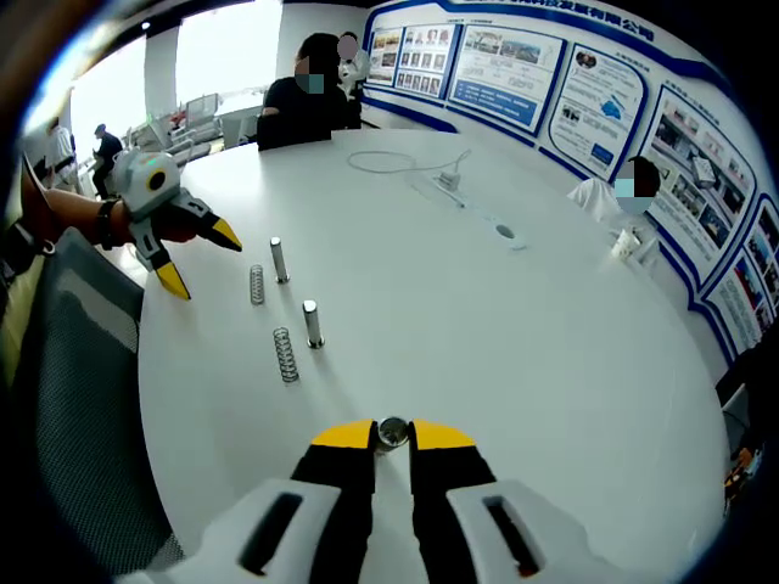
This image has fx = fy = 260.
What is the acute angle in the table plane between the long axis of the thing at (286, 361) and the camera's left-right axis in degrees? 66 degrees
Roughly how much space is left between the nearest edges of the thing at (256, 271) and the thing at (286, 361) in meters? 0.042m
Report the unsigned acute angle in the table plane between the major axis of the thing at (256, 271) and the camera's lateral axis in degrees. 67 degrees
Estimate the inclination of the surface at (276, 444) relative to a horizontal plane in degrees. 0 degrees
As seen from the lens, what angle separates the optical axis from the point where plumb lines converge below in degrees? 42 degrees
